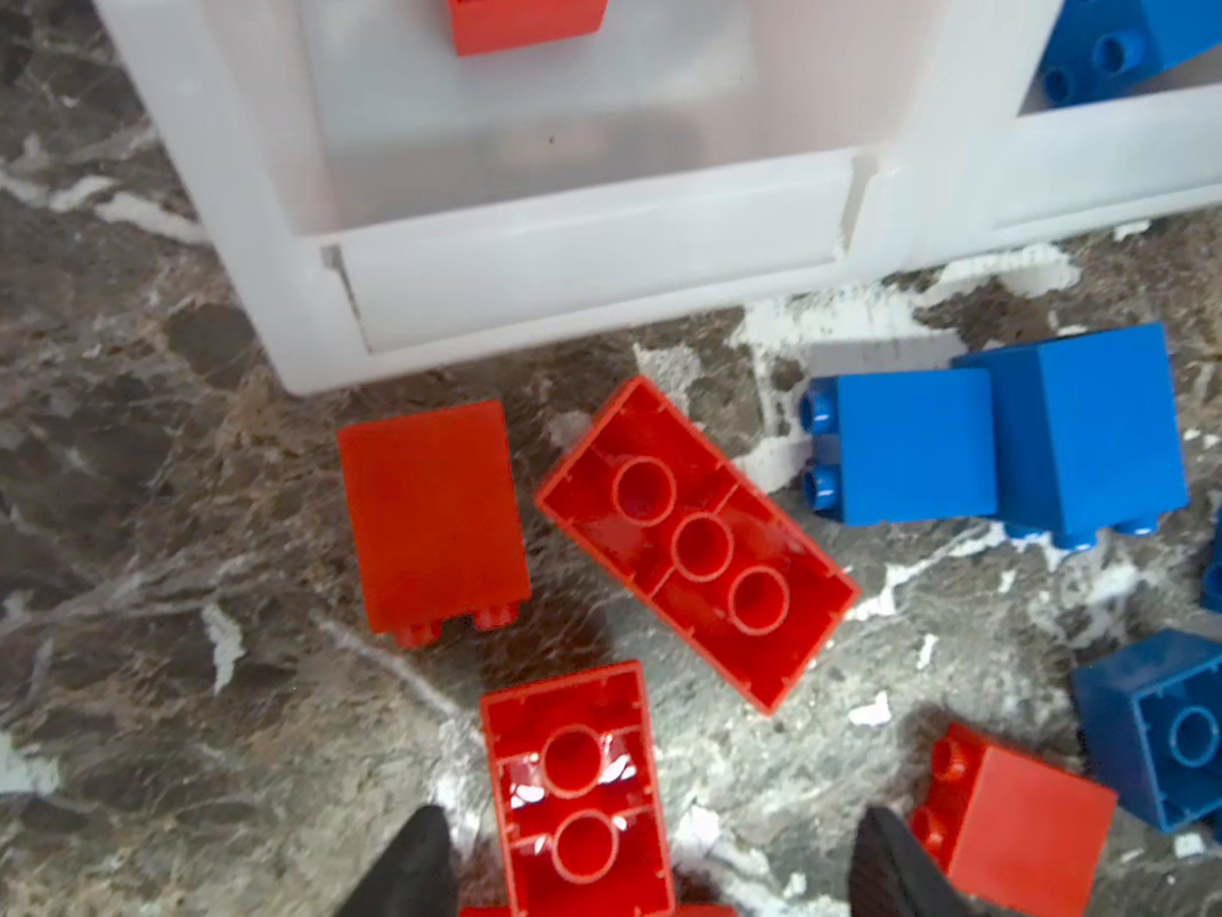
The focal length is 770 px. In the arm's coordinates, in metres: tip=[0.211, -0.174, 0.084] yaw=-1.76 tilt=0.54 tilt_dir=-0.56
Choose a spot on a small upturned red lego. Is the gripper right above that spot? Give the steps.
Small upturned red lego: at (577, 809)
Where the gripper would land: (575, 696)
Error right in the picture ≈ 0.001 m
Error up in the picture ≈ -0.020 m
Picture right, in the arm's axes = (cos(yaw), sin(yaw)) = (cos(-1.76), sin(-1.76)) = (-0.188, -0.982)
Picture up, in the arm's axes = (-sin(yaw), cos(yaw)) = (0.982, -0.188)
Move = error right * picture right + error up * picture up = 0.001 * (-0.188, -0.982) + (-0.020) * (0.982, -0.188) = (-0.020, 0.003) m
New position = tip + move = (0.211, -0.174) + (-0.020, 0.003) = (0.191, -0.171) m
Distance to move = sqrt((-0.020)^2 + 0.003^2) = 0.02022 m
Lined up (within 0.02 m)? 0.02022 >= 0.02, so no
